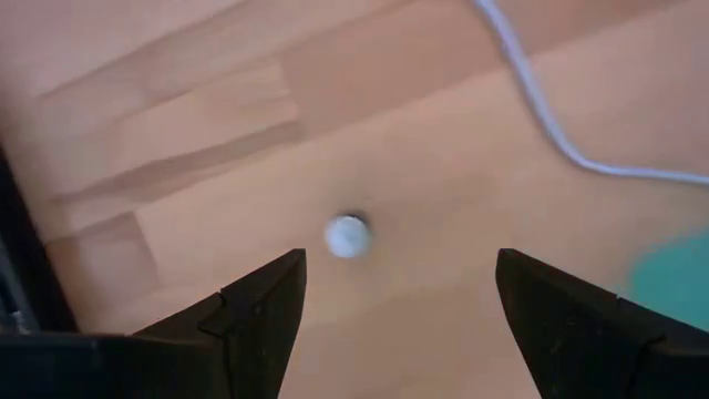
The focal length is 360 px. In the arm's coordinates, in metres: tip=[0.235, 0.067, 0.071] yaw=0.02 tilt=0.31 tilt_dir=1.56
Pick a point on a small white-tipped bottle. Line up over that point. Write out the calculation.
Small white-tipped bottle: at (347, 235)
Spot straight below the gripper: (376, 234)
Gap right in the picture ~ -0.015 m
Gap up in the picture ~ 0.002 m
Picture right, in the arm's axes = (cos(yaw), sin(yaw)) = (cos(0.02), sin(0.02)) = (1.000, 0.020)
Picture up, in the arm's axes = (-sin(yaw), cos(yaw)) = (-0.020, 1.000)
Move = gap right * picture right + gap up * picture up = -0.015 * (1.000, 0.020) + 0.002 * (-0.020, 1.000) = (-0.015, 0.002) m
Target = tip + move = (0.235, 0.067) + (-0.015, 0.002) = (0.220, 0.069) m
Distance to move = sqrt((-0.015)**2 + 0.002**2) = 0.015 m
Lined up already (within 0.02 m)? 0.015 < 0.02, so yes
